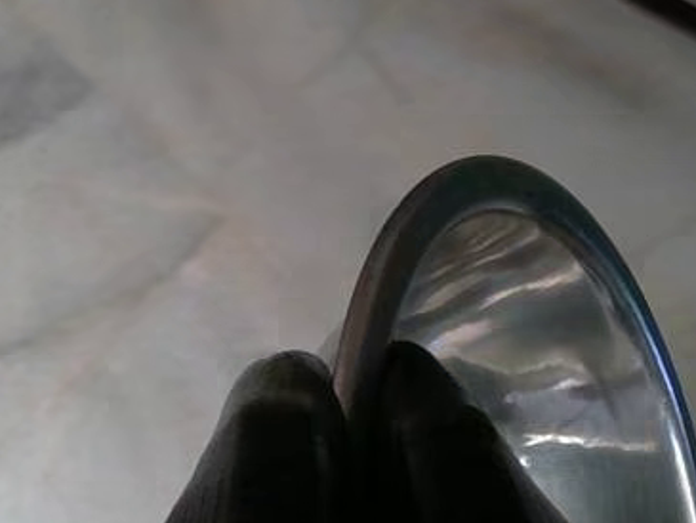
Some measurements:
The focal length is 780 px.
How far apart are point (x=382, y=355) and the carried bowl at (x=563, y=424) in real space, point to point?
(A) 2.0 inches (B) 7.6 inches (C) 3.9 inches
C
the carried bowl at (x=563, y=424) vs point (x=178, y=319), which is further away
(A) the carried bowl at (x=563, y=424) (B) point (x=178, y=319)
B
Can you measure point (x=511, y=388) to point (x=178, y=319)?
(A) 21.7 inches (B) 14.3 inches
A
